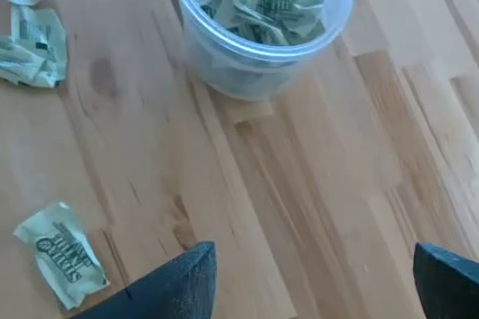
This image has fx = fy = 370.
Would you say the pale green sachet at (49, 232) is left or right of the gripper?
left
how far is the pale green sachet at (49, 232) in front of gripper along the direction its pointing
Give it in m. Roughly is fine. Just the number.
0.10
